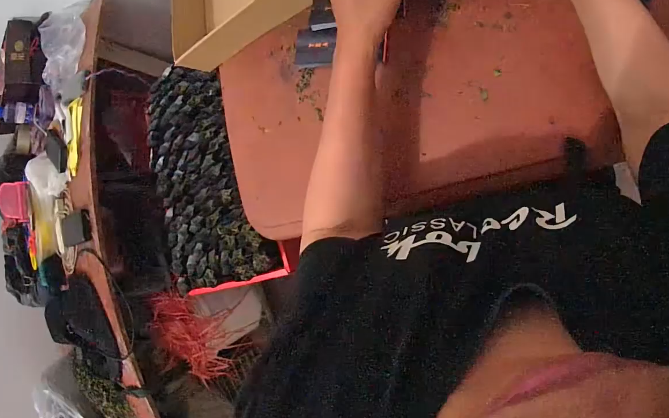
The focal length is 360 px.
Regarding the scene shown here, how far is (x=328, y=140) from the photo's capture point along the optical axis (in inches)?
13.79

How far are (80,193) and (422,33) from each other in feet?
2.75

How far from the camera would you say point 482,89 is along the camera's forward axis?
0.36 meters

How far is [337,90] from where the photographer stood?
0.34m

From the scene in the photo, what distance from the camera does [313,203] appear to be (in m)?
0.37

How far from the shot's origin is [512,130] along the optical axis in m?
0.35

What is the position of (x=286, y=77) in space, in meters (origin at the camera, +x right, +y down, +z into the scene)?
(-0.074, -0.188, 0.491)

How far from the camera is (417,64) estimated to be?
1.291ft

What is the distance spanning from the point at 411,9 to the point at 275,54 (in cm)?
21.6

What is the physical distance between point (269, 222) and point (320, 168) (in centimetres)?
24.3

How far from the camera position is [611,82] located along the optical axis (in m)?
0.24

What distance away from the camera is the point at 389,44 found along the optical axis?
40.4cm

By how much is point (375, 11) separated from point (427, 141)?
167 millimetres

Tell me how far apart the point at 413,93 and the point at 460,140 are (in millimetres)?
81

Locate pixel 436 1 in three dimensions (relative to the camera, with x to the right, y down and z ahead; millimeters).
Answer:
(118, -253, 368)

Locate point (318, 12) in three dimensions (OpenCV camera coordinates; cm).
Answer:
(-3.1, -26.6, 43.4)

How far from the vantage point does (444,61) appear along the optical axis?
0.38 metres
